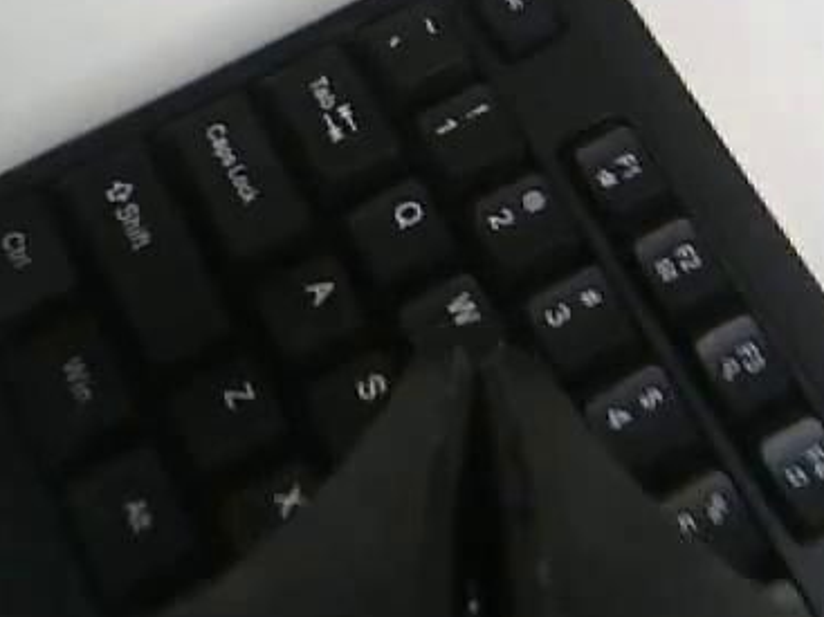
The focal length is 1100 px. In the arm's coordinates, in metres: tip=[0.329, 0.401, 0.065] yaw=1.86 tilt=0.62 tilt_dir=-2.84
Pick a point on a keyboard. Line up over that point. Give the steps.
Keyboard: at (241, 198)
Spot straight below the gripper: (461, 479)
Offset right in the image ≈ -0.039 m
Offset up in the image ≈ 0.045 m
Image right, in the arm's axes = (cos(yaw), sin(yaw)) = (cos(1.86), sin(1.86)) = (-0.285, 0.958)
Image up, in the arm's axes = (-sin(yaw), cos(yaw)) = (-0.958, -0.285)
Move = offset right * image right + offset up * image up = -0.039 * (-0.285, 0.958) + 0.045 * (-0.958, -0.285) = (-0.032, -0.050) m
Goal = tip + move = (0.329, 0.401) + (-0.032, -0.050) = (0.297, 0.351) m
Distance to move = sqrt((-0.032)^2 + (-0.050)^2) = 0.059 m
Lined up before moving (within 0.02 m)? 0.059 >= 0.02, so no
